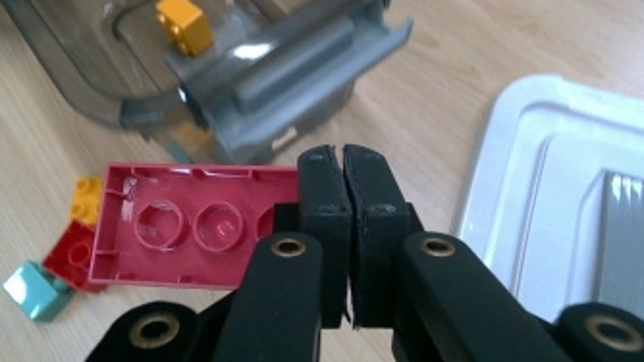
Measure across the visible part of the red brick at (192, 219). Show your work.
Physical size: about 3.1 cm
Endpoints: (191, 287), (193, 166)
Size in the image = sqrt((193 - 191)^2 + (287 - 166)^2) = 121 px
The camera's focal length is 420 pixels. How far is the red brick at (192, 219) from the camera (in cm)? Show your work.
Depth = focal length * physical size / size in the image = 420 * 3.1 / 121 = 10.8 cm
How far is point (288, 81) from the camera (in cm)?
17.1
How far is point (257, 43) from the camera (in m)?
0.15
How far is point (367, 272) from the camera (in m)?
0.08
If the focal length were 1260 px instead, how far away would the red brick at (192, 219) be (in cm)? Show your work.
Depth = focal length * physical size / size in the image = 1260 * 3.1 / 121 = 32.3 cm
